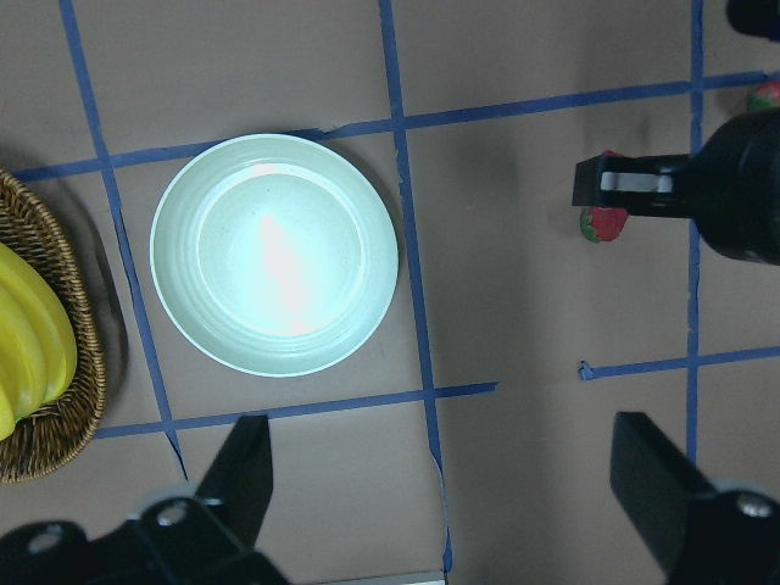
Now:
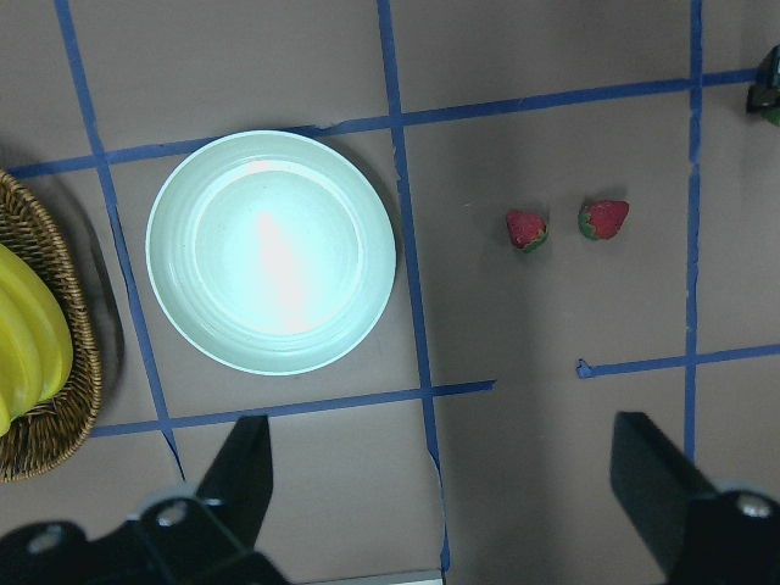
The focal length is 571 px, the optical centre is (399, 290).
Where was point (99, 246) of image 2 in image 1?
[103, 249]
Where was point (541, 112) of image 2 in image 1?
[543, 115]
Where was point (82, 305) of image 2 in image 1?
[86, 307]
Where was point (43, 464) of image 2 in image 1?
[47, 466]
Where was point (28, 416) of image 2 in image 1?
[32, 417]
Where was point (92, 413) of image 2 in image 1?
[95, 415]
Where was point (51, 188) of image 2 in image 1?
[57, 191]
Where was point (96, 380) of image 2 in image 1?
[100, 382]
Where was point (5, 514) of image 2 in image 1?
[9, 515]
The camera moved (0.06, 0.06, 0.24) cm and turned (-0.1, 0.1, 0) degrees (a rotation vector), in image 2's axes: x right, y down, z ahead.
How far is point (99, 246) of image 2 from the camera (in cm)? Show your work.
Same point in image 1: (103, 249)
Lens distortion: small
Corrected for the turn = (103, 249) rotated by (0.1, -0.1, 0) degrees = (102, 248)
Disparity in x = 102 - 99 = 3 px, too small to triangulate
Depth by eye ≈ 47.1 cm
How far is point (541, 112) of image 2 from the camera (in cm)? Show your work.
Same point in image 1: (543, 115)
Lens distortion: small
Corrected for the turn = (543, 115) rotated by (0.1, -0.1, 0) degrees = (542, 114)
Disparity in y = 114 - 112 = 2 px, too small to triangulate
Depth by eye ≈ 45.2 cm
